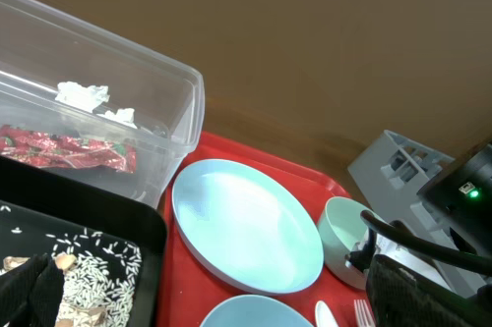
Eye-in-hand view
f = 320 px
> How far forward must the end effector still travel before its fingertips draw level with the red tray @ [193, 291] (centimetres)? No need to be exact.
That'd be 13 cm.
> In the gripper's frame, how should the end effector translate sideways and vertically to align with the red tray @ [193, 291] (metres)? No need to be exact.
The alignment correction needed for the red tray @ [193, 291] in the gripper frame is 0.02 m left and 0.15 m down.
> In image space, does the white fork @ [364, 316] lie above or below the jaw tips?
The white fork @ [364, 316] appears below the jaw tips in the photo.
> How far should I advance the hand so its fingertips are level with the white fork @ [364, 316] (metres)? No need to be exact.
0.15 m from the fingertips.
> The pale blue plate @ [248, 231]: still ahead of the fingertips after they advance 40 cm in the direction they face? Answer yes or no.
no
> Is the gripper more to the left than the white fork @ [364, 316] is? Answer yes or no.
yes
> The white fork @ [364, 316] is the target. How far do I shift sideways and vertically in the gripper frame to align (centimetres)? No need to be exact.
The alignment correction needed for the white fork @ [364, 316] in the gripper's frame is 15 cm right and 22 cm down.
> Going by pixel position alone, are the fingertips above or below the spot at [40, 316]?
In the 2D image, the fingertips are above the spot at [40, 316].
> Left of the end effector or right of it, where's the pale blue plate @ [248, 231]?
Easy: right.
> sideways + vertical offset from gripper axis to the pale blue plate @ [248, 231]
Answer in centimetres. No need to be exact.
It's 4 cm right and 16 cm down in the gripper's frame.
